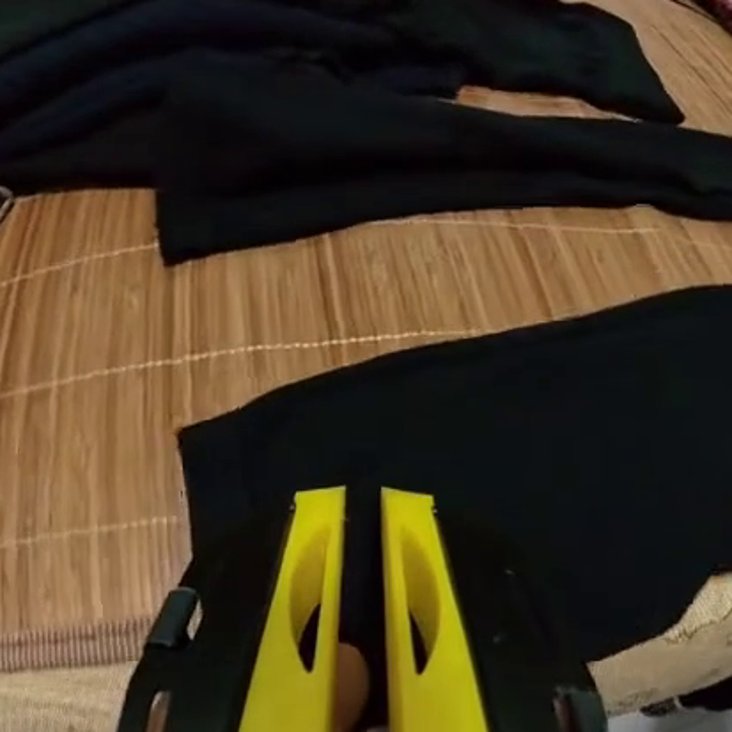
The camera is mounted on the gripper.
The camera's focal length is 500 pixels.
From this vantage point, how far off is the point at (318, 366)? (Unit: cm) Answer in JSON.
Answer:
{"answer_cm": 29.7}
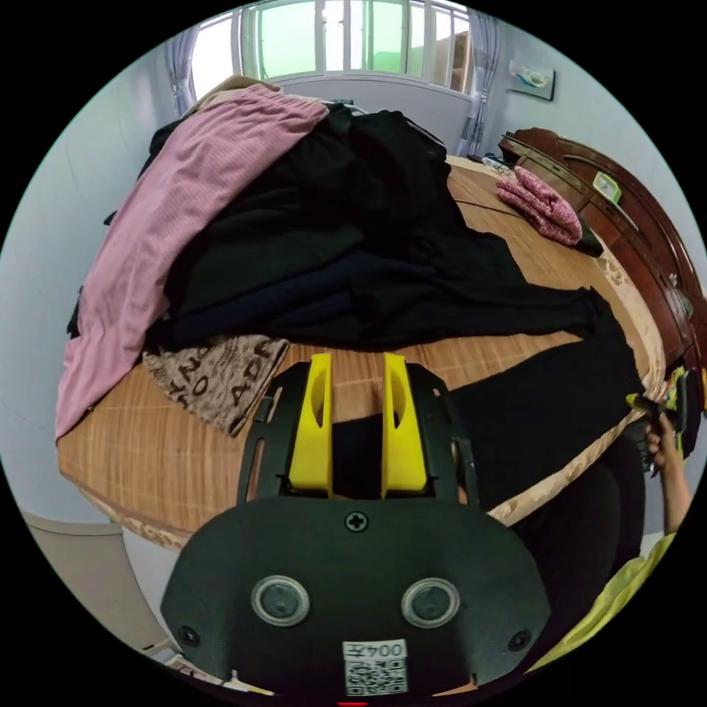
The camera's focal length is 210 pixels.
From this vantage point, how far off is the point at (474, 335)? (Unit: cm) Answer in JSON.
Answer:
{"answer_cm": 40.7}
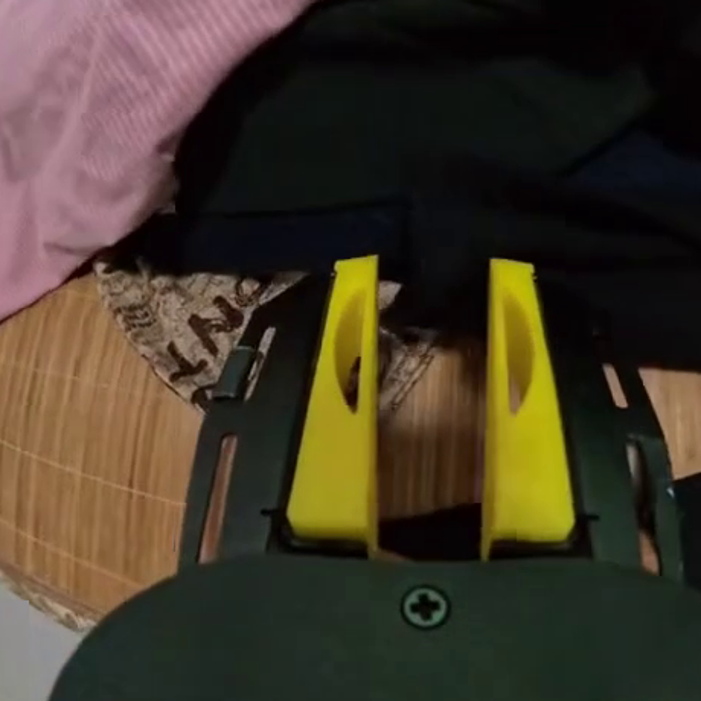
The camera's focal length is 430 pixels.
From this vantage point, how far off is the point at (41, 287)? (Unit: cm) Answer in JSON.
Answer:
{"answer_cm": 46.4}
